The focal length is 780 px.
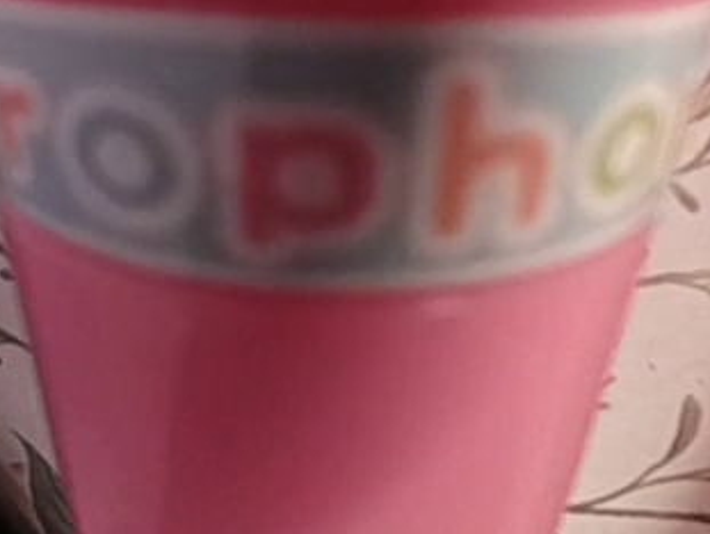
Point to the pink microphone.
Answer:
(311, 101)

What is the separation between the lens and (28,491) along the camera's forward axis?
14.2 cm

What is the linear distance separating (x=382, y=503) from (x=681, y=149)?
0.230 feet

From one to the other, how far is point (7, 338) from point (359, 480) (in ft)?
0.343

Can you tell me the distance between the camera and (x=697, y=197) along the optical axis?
9.6 cm

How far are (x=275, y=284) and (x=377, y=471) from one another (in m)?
0.013

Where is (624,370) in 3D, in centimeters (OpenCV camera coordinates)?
(3.8, 1.5, 10.7)

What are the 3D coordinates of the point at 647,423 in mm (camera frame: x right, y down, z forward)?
(43, 24, 109)

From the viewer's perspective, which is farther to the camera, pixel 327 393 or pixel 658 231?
pixel 658 231

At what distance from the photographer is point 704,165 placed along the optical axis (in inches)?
3.72

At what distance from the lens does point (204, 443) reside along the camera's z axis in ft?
0.145

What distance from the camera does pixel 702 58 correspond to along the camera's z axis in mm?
90

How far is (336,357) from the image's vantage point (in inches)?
1.64

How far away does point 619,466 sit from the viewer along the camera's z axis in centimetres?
11.2

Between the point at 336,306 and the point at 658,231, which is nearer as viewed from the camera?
the point at 336,306

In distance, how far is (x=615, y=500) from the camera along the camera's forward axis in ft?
0.375

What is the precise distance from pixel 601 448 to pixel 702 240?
0.035m

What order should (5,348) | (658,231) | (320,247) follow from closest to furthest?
(320,247) < (658,231) < (5,348)
